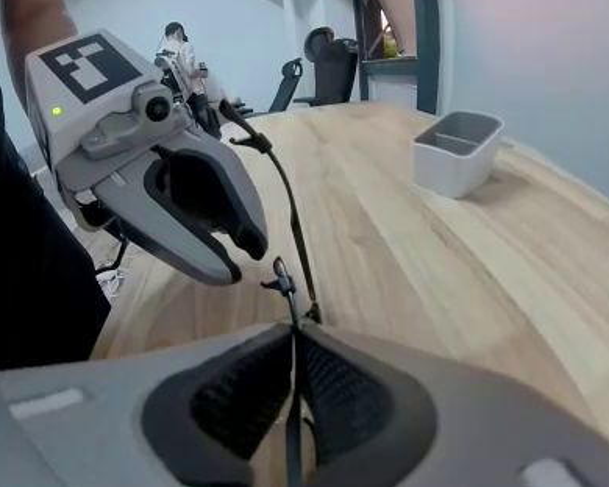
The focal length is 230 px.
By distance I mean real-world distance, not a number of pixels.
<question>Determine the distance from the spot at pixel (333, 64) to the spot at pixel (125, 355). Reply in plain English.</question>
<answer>From the spot at pixel (333, 64) to the spot at pixel (125, 355) it is 128.8 centimetres.</answer>
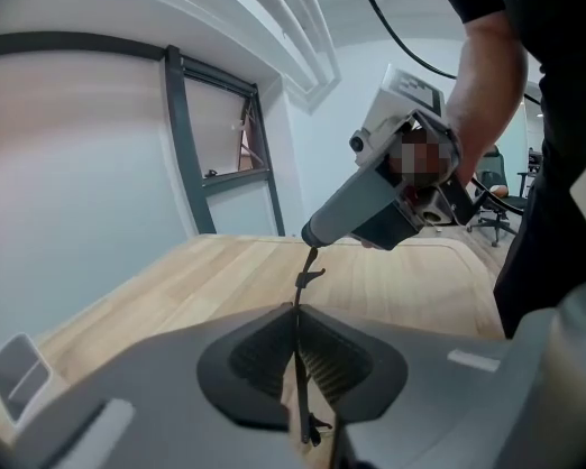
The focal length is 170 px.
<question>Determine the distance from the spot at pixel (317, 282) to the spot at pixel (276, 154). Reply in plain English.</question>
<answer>From the spot at pixel (317, 282) to the spot at pixel (276, 154) it is 153.1 centimetres.</answer>
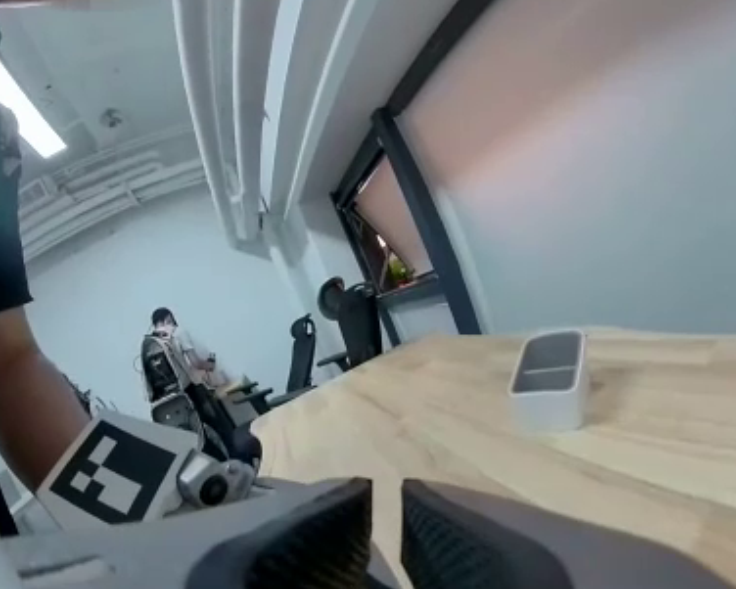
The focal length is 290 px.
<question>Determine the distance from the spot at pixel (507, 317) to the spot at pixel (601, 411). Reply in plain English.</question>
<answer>From the spot at pixel (507, 317) to the spot at pixel (601, 411) it is 100.3 centimetres.</answer>
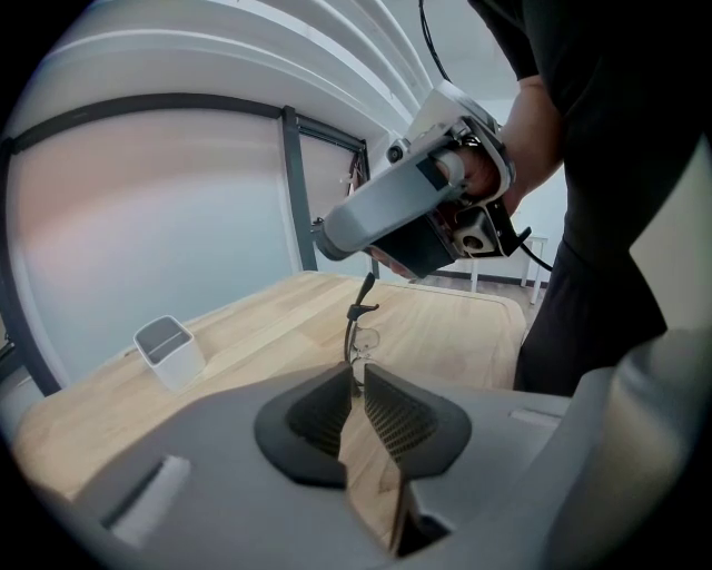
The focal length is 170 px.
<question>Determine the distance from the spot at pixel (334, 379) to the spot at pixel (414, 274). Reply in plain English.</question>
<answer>From the spot at pixel (334, 379) to the spot at pixel (414, 274) it is 10.7 centimetres.</answer>
